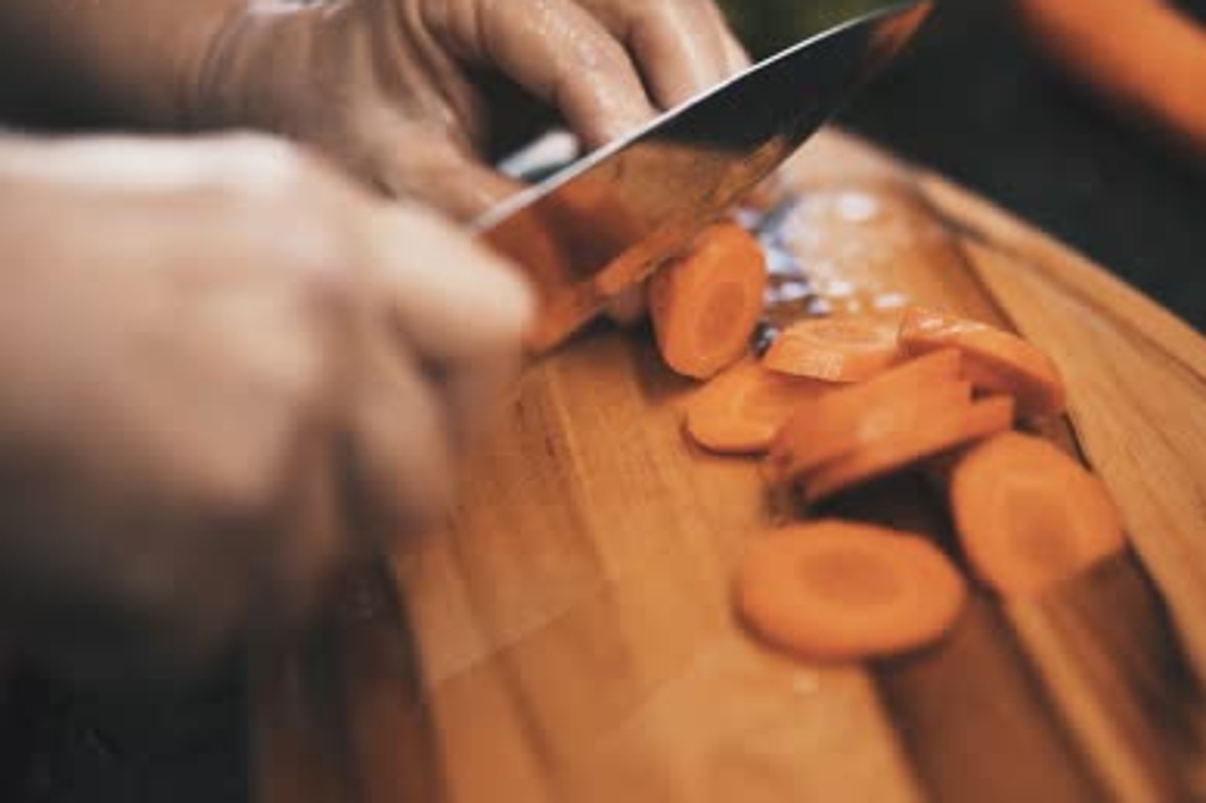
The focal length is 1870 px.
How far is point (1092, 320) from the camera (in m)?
0.535
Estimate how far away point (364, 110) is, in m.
0.525
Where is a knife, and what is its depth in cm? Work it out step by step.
Pixel: (680, 172)
Endpoints: (528, 274), (928, 1)
Size in the image = √((928 - 528)² + (274 - 1)²) = 484 px
Physical size ≈ 12.5 cm
Depth = focal length · physical size / size in the image = 1870 · 12.5 / 484 = 48.3 cm
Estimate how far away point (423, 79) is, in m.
0.527
